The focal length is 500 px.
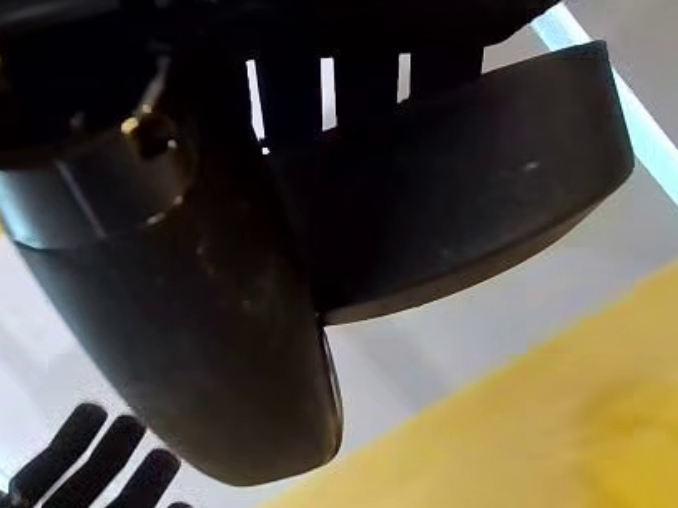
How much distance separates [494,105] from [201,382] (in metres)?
0.063

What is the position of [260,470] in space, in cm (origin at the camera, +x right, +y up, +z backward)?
(-1.3, -3.5, -8.3)

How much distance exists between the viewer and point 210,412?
0.233ft

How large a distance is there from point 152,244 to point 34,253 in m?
0.014

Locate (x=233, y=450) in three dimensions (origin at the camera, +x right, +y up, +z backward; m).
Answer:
(-0.016, -0.030, -0.078)

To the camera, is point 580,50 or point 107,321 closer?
point 107,321

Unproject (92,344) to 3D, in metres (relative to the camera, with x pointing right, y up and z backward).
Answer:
(-0.032, -0.012, -0.064)

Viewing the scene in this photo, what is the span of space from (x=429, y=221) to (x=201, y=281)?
4.0cm

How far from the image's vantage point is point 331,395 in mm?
83

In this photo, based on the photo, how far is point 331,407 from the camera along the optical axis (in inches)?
3.28

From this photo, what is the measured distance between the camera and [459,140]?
8.4 centimetres

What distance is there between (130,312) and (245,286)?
0.014m

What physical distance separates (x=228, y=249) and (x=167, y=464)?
0.218 metres

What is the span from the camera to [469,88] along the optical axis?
0.084 m

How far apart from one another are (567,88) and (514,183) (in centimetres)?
1.9

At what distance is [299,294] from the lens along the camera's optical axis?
70 millimetres

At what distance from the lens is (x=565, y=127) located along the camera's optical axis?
0.280 feet

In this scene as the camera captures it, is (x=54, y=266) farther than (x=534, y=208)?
No

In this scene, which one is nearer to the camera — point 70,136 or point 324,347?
point 70,136

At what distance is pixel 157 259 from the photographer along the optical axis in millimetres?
56

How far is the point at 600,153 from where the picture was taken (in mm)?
86
